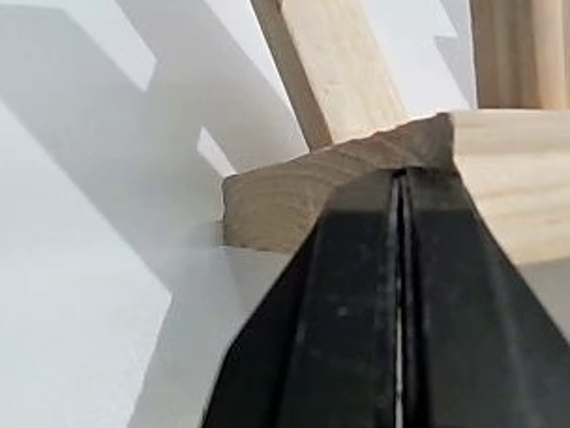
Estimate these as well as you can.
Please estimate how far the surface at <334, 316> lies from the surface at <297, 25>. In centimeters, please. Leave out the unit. 14.4
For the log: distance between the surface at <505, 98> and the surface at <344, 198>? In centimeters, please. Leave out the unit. 5.2
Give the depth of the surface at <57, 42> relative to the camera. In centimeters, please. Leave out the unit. 25.7
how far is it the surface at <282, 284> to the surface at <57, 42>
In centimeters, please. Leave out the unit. 22.3
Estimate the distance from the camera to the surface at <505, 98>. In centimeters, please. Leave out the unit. 11.0
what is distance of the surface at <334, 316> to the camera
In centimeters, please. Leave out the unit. 6.3
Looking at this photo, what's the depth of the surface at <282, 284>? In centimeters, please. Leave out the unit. 7.1
